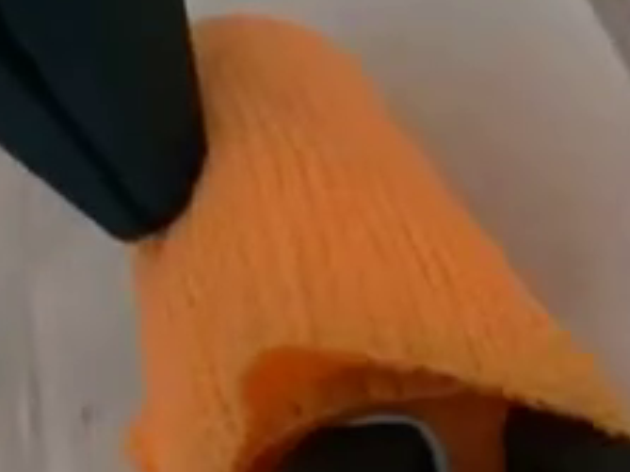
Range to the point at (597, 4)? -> Around 15 cm
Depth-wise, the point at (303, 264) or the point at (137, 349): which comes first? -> The point at (303, 264)
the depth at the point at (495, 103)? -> Around 16 cm
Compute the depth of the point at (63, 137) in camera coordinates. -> Around 10 cm
